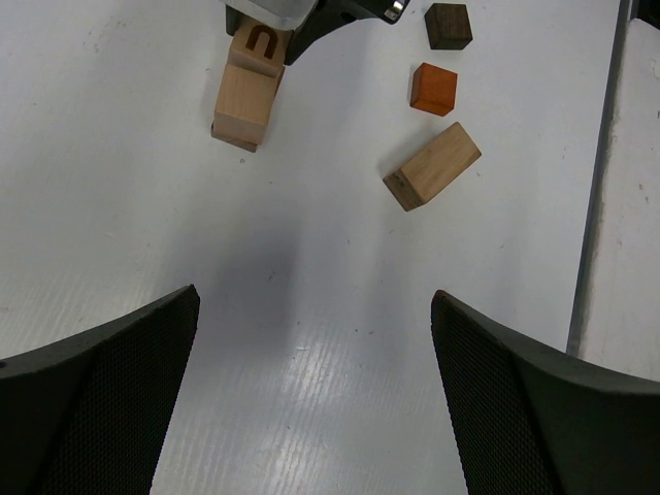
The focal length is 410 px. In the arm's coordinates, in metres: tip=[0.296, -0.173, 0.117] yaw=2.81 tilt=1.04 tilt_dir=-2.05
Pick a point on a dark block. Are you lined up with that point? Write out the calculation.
Dark block: pixel (448, 21)
Spot straight below the gripper: (275, 300)
Gap right in the picture ≈ 0.122 m
Gap up in the picture ≈ 0.212 m
Picture right, in the arm's axes = (cos(yaw), sin(yaw)) = (cos(2.81), sin(2.81)) = (-0.946, 0.326)
Picture up, in the arm's axes = (-sin(yaw), cos(yaw)) = (-0.326, -0.946)
Move = gap right × picture right + gap up × picture up = 0.122 × (-0.946, 0.326) + 0.212 × (-0.326, -0.946) = (-0.185, -0.161) m
Target = tip + move = (0.296, -0.173) + (-0.185, -0.161) = (0.111, -0.334) m
Distance to move = √((-0.185)² + (-0.161)²) = 0.245 m
Lined up (within 0.02 m)? 0.245 ≥ 0.02, so no
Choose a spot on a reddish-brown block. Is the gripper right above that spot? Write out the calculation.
Reddish-brown block: pixel (434, 83)
Spot straight below the gripper: (275, 300)
Gap right in the picture ≈ 0.109 m
Gap up in the picture ≈ 0.159 m
Picture right, in the arm's axes = (cos(yaw), sin(yaw)) = (cos(2.81), sin(2.81)) = (-0.946, 0.326)
Picture up, in the arm's axes = (-sin(yaw), cos(yaw)) = (-0.326, -0.946)
Move = gap right × picture right + gap up × picture up = 0.109 × (-0.946, 0.326) + 0.159 × (-0.326, -0.946) = (-0.155, -0.115) m
Target = tip + move = (0.296, -0.173) + (-0.155, -0.115) = (0.141, -0.288) m
Distance to move = √((-0.155)² + (-0.115)²) = 0.193 m
Lined up (within 0.02 m)? 0.193 ≥ 0.02, so no
